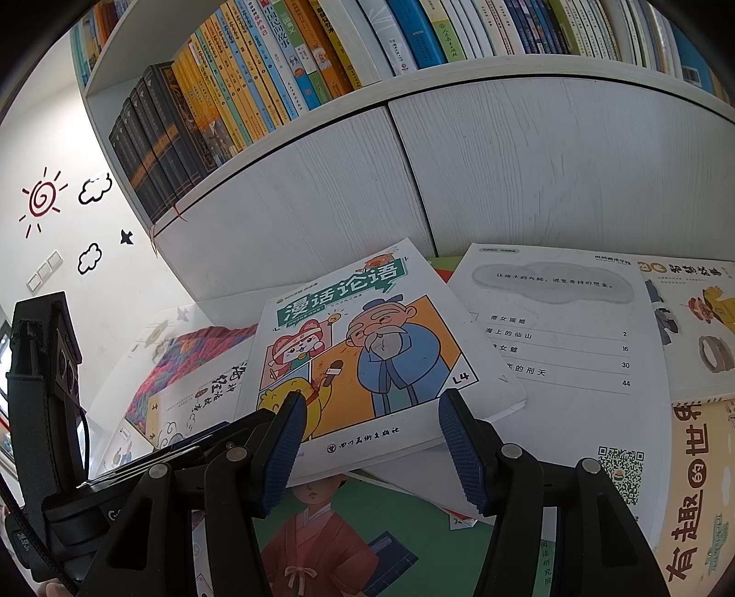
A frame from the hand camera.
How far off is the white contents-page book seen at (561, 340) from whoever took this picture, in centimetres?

About 13.3 centimetres

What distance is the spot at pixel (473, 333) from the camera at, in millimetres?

About 155 millimetres

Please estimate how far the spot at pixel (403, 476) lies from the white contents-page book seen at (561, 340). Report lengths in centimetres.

About 11.1 centimetres

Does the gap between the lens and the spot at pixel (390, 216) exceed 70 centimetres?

No

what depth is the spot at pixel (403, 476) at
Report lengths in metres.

About 0.109 metres

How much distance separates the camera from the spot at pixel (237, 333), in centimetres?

About 32.6 centimetres

